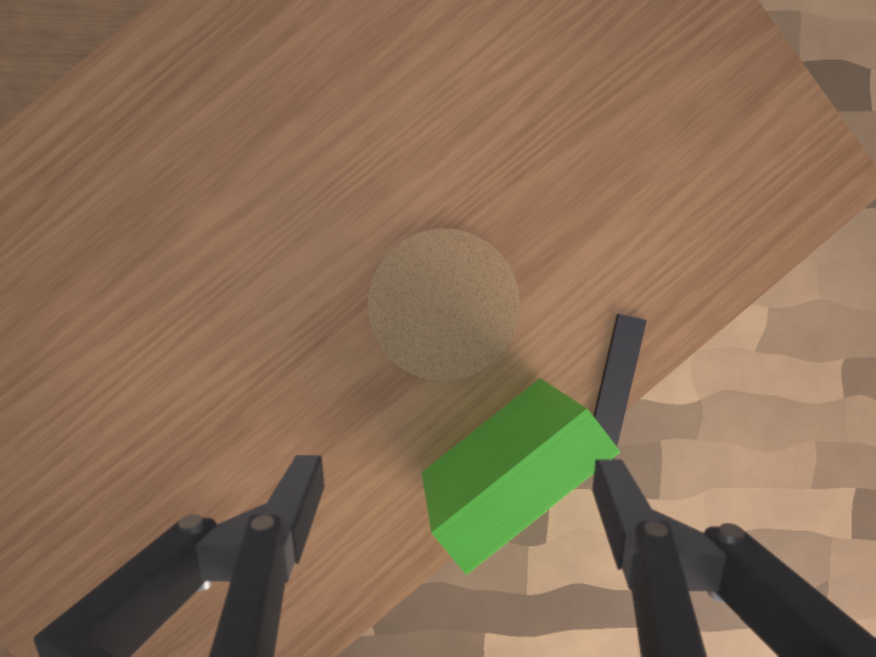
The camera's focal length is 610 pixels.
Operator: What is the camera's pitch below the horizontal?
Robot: Approx. 84°
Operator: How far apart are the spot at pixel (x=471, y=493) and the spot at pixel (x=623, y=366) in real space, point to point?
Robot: Approx. 15 cm
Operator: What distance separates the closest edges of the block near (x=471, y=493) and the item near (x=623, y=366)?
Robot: Approx. 2 cm
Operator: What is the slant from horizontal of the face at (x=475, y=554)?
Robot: Approx. 0°
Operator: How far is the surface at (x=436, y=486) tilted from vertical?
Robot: Approx. 0°
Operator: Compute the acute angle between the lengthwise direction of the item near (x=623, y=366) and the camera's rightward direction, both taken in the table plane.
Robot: Approx. 78°
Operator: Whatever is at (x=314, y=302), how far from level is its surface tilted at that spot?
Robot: Approx. 0°
